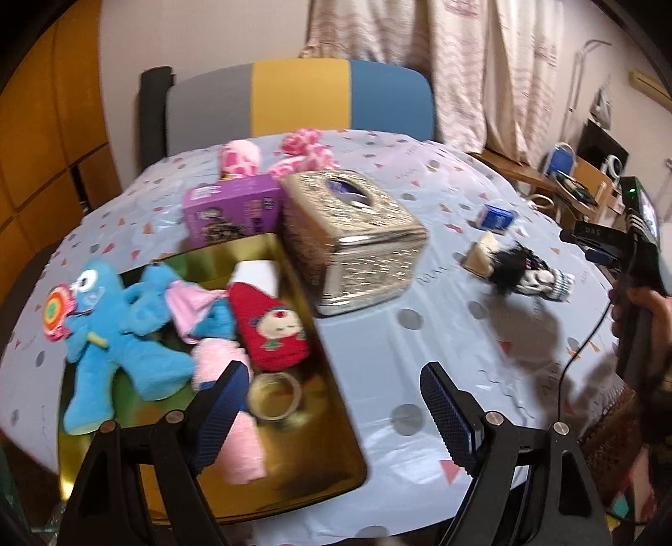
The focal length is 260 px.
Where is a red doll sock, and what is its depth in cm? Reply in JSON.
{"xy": [271, 330], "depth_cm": 21.5}
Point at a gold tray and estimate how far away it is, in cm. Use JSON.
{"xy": [313, 455], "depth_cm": 17.9}
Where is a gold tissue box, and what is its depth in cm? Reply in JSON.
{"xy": [353, 243], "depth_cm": 21.8}
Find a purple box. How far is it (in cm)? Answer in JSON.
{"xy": [222, 211], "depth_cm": 27.0}
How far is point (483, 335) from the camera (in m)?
0.274
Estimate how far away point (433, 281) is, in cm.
33.8
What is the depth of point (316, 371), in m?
0.231
